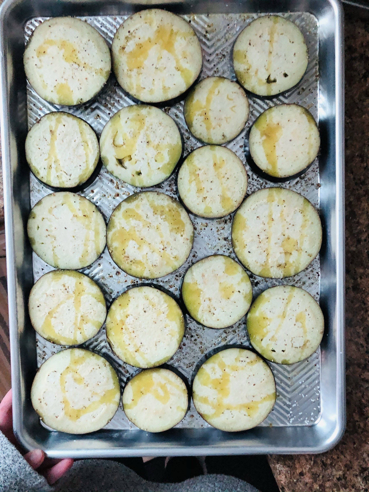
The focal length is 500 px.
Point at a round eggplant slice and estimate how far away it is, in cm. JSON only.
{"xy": [156, 55], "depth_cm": 48.3}
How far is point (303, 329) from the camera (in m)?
0.500
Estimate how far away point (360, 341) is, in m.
0.521
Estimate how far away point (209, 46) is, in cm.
51.3
